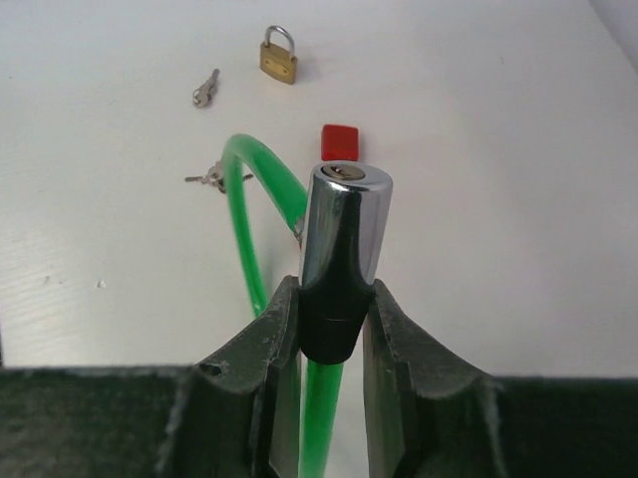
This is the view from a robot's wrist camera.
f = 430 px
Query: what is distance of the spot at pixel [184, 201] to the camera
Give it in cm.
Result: 37.1 centimeters.
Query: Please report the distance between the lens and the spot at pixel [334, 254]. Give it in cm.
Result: Maybe 11.5 centimeters.
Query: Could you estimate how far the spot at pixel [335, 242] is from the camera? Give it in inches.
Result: 4.5 inches from the camera.
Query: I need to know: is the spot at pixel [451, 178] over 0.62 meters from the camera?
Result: No.
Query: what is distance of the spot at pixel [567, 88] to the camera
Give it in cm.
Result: I'd say 48.2 centimeters.
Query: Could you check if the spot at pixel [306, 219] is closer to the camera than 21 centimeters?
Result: Yes.
